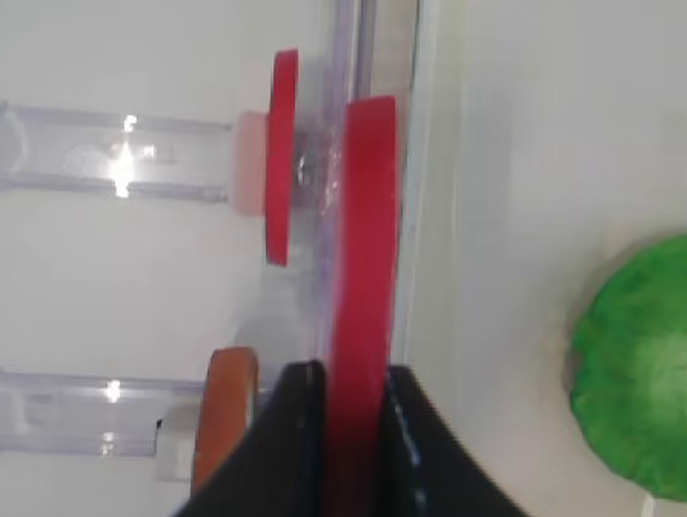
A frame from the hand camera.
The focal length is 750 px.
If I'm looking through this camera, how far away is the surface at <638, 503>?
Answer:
35.6 centimetres
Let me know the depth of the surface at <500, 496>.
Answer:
8.2 centimetres
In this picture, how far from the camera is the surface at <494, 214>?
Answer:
33.0 centimetres
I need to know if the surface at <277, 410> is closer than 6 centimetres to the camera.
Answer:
No
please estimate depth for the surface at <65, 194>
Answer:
31.5 centimetres
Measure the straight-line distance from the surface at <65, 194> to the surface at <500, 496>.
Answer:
27.4 centimetres
